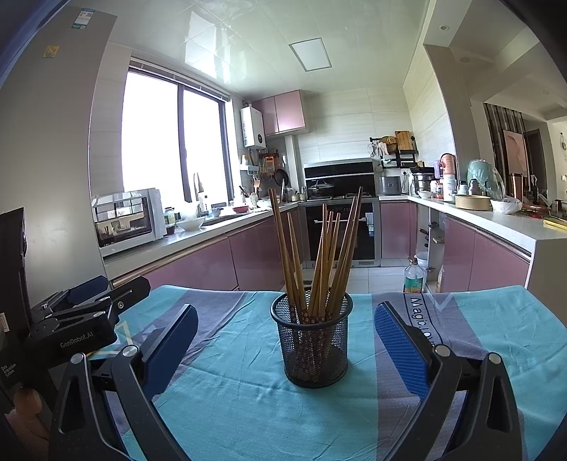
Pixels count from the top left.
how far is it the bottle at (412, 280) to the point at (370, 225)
About 2.9 feet, straight-line.
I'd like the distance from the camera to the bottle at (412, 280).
Somewhere near 5.0 feet.
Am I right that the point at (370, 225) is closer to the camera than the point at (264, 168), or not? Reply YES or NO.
YES
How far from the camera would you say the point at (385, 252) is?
The camera is 7.4 feet from the point at (385, 252).
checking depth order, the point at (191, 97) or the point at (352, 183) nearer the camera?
The point at (191, 97) is closest.
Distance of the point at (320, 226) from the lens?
The camera is 8.0 feet from the point at (320, 226).
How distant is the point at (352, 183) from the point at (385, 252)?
Roughly 3.1 feet in a straight line.
